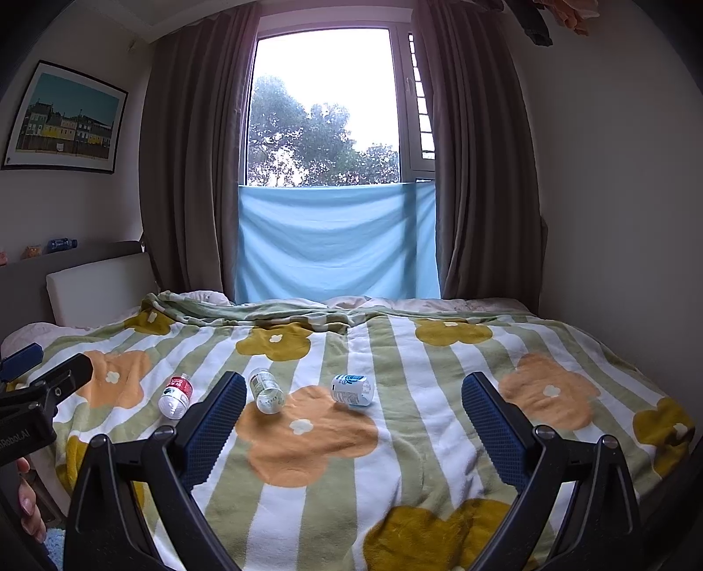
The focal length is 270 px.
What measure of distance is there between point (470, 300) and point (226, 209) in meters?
1.240

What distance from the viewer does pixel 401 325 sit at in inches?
33.48

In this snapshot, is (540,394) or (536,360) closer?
(540,394)

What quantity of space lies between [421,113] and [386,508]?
163.1 centimetres

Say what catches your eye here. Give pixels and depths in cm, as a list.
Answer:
- blue-and-white container (351, 390): 51.8 cm
- red-label bottle (175, 395): 45.8 cm

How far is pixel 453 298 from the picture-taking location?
49.73 inches

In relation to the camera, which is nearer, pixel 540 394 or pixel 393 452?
pixel 393 452

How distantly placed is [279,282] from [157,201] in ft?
2.718

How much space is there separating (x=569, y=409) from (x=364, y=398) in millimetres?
457

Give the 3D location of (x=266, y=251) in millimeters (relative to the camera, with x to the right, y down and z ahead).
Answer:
(-453, -254, 1366)

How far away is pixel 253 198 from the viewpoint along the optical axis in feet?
4.217

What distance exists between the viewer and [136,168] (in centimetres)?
103.0

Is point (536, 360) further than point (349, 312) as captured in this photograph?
No

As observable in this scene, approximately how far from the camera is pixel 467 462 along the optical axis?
1.127 ft

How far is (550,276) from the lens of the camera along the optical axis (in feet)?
3.520

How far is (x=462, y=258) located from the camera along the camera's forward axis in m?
1.195

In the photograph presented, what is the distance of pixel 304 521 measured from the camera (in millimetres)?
268

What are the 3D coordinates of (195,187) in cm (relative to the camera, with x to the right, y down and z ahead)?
(-75.0, -53.8, 105.3)
